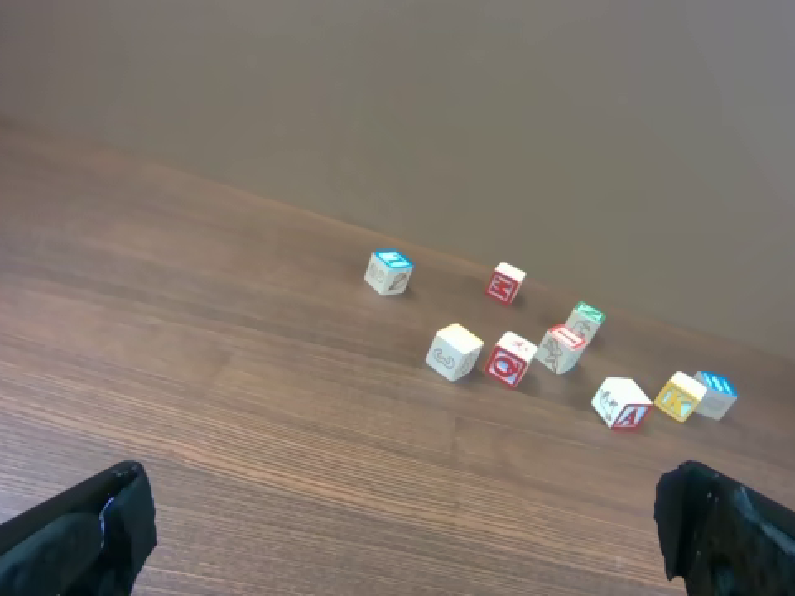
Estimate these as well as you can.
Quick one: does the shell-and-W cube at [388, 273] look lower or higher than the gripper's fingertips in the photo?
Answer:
In the photo, the shell-and-W cube at [388, 273] appears higher than the gripper's fingertips.
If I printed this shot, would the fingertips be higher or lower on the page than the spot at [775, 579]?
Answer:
In the shot, the fingertips appear higher than the spot at [775, 579].
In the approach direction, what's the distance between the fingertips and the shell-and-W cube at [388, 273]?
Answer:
38.5cm from the fingertips.
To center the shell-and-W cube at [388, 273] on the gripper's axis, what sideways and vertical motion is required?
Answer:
Shift 2.7cm left and 12.5cm down.
